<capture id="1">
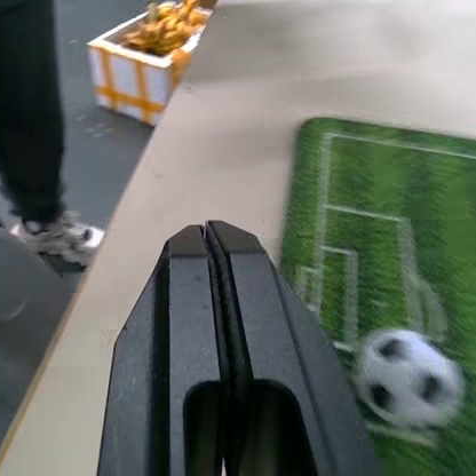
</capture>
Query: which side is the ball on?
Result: right
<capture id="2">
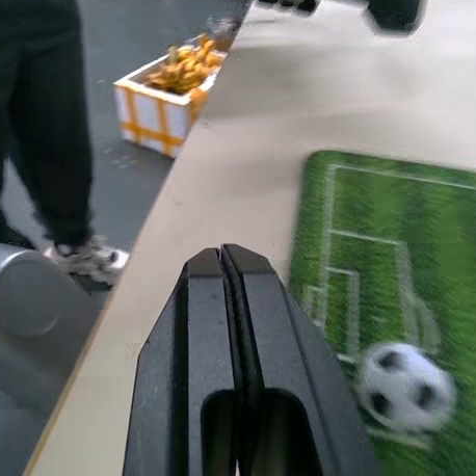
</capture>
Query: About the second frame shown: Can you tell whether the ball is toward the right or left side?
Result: right
